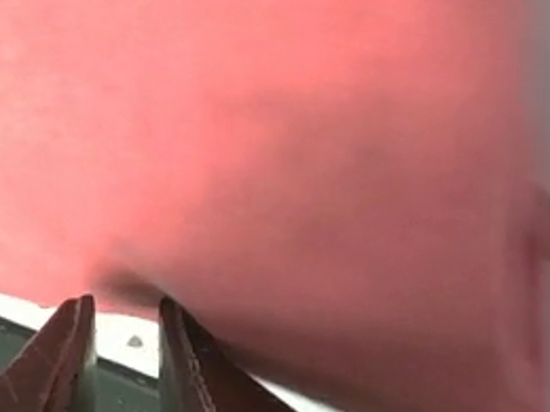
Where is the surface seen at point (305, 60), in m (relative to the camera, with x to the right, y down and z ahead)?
(0.003, -0.017, 0.099)

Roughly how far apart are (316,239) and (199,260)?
25 mm

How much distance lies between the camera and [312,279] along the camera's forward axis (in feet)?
0.396

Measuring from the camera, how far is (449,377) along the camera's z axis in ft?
0.395

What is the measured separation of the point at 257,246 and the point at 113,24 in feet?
0.124

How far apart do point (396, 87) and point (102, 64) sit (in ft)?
0.155

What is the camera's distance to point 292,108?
0.343ft

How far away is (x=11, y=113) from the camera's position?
14.1cm

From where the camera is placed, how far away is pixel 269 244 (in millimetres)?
121

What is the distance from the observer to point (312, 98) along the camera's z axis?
0.102 meters

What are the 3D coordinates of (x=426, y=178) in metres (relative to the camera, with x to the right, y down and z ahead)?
(0.017, -0.003, 0.100)

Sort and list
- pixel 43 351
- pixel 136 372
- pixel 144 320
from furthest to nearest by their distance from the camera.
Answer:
pixel 136 372 > pixel 144 320 > pixel 43 351

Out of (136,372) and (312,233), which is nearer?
(312,233)

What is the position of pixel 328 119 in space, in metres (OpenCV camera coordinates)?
(0.006, -0.010, 0.103)

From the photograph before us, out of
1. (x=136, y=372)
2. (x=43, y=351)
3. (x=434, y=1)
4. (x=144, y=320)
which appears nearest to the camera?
(x=434, y=1)

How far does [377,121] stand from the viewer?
99 mm

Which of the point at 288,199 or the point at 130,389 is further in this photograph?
the point at 130,389

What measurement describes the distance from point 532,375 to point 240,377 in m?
0.040

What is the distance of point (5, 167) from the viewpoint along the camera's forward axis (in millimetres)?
152

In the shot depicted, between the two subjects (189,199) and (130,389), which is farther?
(130,389)

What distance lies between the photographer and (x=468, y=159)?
96 millimetres

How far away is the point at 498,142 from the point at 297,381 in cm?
6.4
